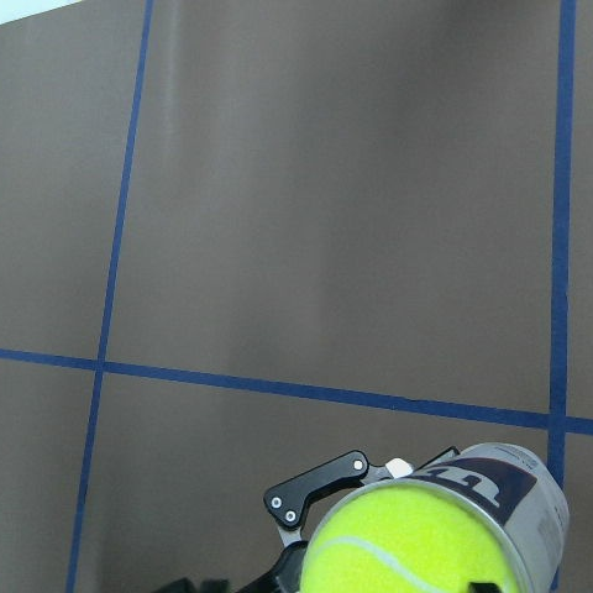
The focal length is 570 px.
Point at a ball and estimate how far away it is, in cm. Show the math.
Position in the image: (395, 538)
Edge pixels: (313, 536), (494, 536)
Size in the image = 494 − 313 = 181 px
Actual size ≈ 6.2 cm
Distance = focal length × actual size ÷ size in the image = 570 × 6.2 ÷ 181 = 19.5 cm
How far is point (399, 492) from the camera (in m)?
0.20
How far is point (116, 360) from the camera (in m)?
0.54
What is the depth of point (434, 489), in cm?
20.1
